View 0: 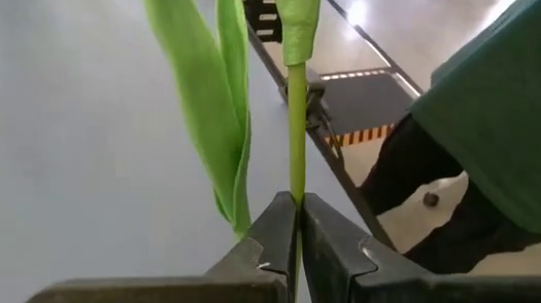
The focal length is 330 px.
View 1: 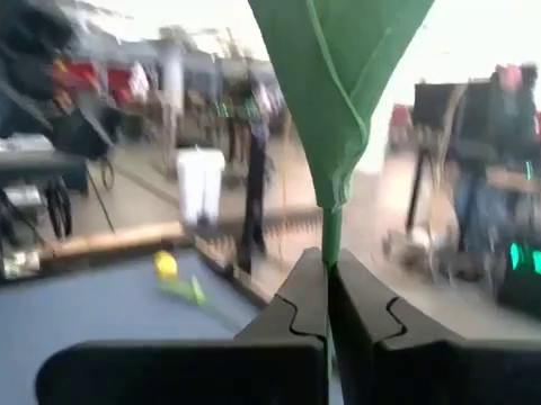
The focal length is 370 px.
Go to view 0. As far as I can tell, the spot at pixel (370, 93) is 200.2 cm from the camera.
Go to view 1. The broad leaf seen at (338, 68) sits 8.0 cm from the camera.
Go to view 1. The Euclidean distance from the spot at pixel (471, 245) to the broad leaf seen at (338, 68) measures 330.2 cm.
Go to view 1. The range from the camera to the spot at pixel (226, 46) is 478.2 cm.
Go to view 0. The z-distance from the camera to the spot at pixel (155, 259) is 28.2 cm.
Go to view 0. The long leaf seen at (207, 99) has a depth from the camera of 9.8 cm.
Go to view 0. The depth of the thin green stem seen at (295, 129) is 10.0 cm.
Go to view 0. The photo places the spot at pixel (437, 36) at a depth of 282.3 cm.
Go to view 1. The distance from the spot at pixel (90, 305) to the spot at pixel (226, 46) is 472.7 cm.
